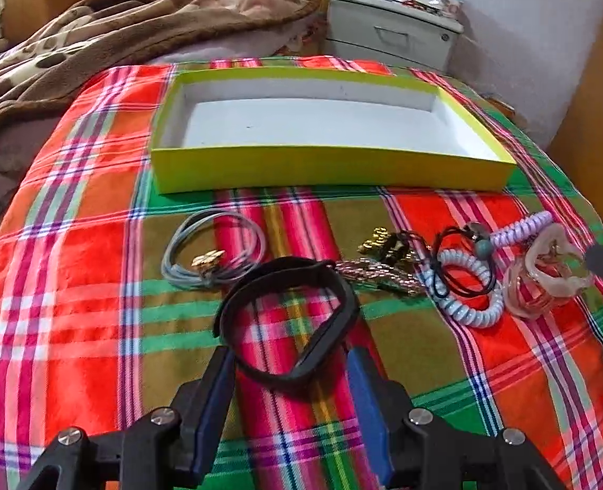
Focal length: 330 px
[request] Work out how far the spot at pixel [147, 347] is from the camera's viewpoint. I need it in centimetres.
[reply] About 13cm.
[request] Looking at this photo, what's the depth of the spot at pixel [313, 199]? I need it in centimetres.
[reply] Close to 20cm.
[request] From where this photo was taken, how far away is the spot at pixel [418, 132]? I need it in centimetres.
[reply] 29cm, roughly.
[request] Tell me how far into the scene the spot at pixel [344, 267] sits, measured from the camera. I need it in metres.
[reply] 0.17m, roughly.
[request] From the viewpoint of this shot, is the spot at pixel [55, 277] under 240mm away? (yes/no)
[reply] Yes
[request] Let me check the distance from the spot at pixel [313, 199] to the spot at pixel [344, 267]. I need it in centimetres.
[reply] 5cm or so.
